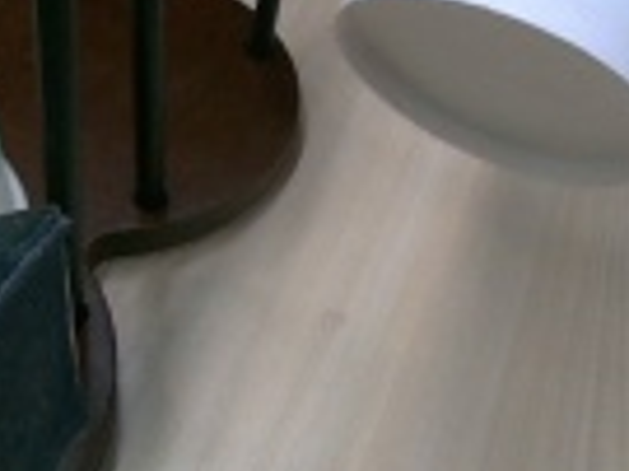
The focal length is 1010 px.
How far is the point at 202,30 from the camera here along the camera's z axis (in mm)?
285

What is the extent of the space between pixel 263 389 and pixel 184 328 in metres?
0.024

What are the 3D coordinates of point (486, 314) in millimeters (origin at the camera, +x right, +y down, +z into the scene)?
(43, 19, 249)

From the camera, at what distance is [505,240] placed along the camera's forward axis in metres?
0.266

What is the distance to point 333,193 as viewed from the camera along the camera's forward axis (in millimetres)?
268

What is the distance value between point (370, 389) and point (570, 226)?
8.1 centimetres

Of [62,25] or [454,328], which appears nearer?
[62,25]

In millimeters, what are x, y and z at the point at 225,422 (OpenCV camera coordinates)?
(-19, 40, 219)

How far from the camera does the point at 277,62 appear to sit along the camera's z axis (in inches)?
11.09

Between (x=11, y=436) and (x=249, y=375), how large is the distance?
0.145 m

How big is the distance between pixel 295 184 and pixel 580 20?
0.481ft

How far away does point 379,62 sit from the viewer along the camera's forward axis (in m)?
0.159

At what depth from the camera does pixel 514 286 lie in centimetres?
25.6

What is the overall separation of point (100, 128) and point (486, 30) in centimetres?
14.4

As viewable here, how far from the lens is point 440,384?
233 millimetres

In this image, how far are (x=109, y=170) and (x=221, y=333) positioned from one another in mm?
49

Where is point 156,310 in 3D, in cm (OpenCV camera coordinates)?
(-3.6, 1.7, 23.6)

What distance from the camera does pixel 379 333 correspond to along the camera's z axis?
0.241 metres

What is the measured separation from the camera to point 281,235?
0.256 meters
